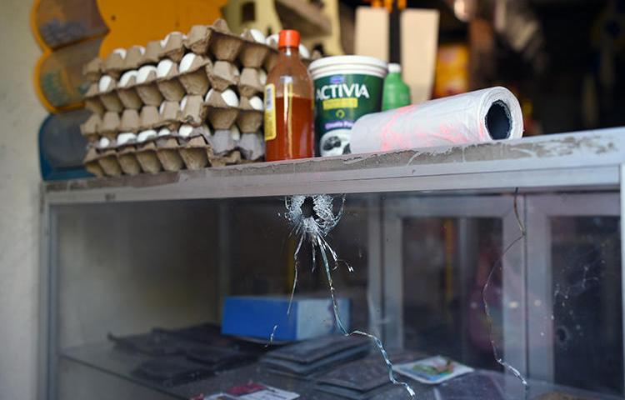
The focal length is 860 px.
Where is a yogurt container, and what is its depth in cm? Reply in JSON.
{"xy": [344, 97], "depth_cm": 135.3}
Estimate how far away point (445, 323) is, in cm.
198.9
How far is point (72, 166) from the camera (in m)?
1.72
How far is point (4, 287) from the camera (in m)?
1.66
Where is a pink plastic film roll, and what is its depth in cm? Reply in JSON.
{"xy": [442, 122], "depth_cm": 115.6}
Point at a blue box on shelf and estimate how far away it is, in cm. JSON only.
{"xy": [275, 314], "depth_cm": 165.4}
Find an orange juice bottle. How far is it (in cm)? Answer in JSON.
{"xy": [289, 103], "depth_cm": 134.3}
